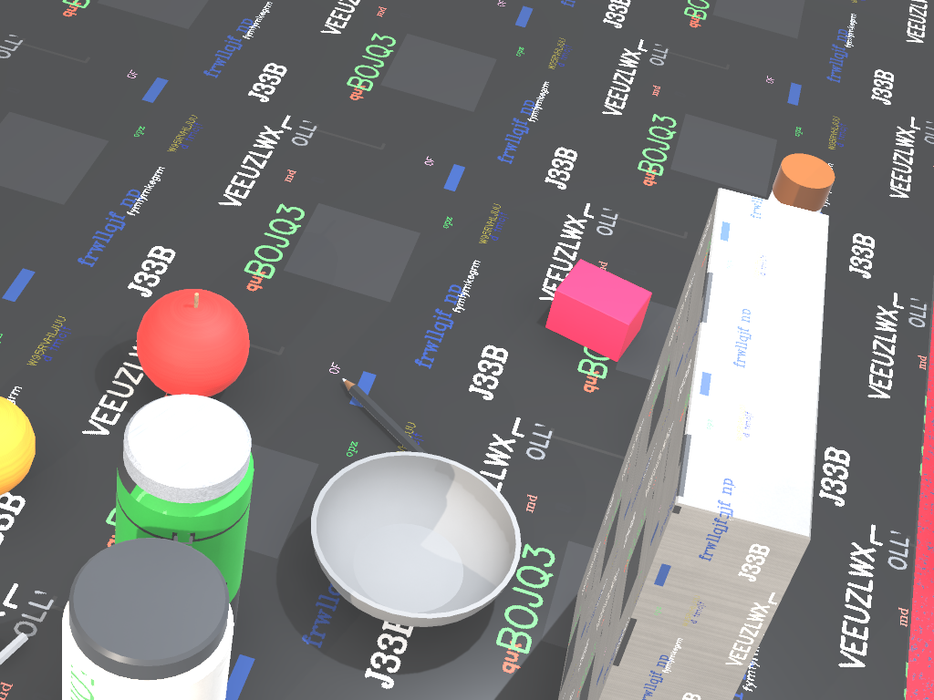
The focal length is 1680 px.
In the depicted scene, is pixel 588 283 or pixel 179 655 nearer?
pixel 179 655

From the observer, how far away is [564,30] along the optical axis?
1.40 m

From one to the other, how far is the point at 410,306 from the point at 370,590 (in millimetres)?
243

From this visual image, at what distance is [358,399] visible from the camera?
105.4 cm

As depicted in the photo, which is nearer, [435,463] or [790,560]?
[790,560]

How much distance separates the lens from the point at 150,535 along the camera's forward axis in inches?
32.10

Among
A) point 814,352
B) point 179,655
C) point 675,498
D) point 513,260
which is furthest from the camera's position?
point 513,260

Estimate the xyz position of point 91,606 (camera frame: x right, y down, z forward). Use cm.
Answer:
(-17.0, 11.6, 76.3)

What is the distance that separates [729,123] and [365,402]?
1.482ft

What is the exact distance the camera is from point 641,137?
130.9cm

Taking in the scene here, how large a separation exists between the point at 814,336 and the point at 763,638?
326 millimetres

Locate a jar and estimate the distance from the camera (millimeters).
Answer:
(147,625), 761 millimeters

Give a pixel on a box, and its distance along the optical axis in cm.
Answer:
(711, 470), 63.9 cm

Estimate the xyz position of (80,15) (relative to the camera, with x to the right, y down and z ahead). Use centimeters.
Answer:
(-29.8, -25.8, 130.0)

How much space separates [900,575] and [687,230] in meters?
0.32

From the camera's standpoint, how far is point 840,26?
1.47 m

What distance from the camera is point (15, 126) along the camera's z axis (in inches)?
47.00

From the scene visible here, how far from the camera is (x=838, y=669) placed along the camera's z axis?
3.188ft

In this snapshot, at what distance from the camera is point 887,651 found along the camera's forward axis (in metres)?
0.99
